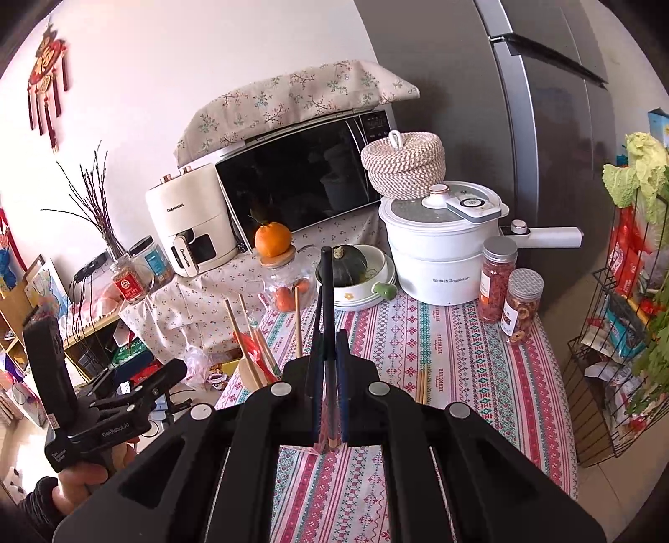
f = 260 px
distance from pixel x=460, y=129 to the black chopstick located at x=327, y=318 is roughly 26.7 inches
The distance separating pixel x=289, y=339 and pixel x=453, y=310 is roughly 12.9 inches.
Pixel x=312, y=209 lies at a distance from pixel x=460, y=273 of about 15.7 inches.
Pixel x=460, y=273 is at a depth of 15.5 inches.
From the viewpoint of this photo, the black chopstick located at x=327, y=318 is 5.1 inches away.
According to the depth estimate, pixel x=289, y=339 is 20.1 inches from the camera.
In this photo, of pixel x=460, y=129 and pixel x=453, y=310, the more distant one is pixel x=460, y=129.
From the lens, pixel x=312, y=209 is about 25.3 inches away.
